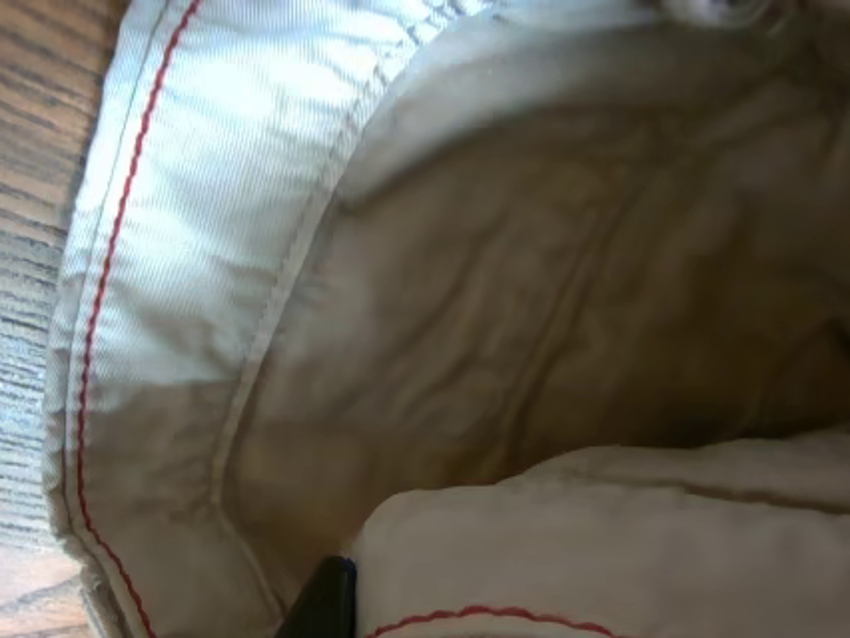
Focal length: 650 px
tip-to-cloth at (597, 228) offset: Right by 4.7 cm, up by 3.9 cm and forward by 5.8 cm
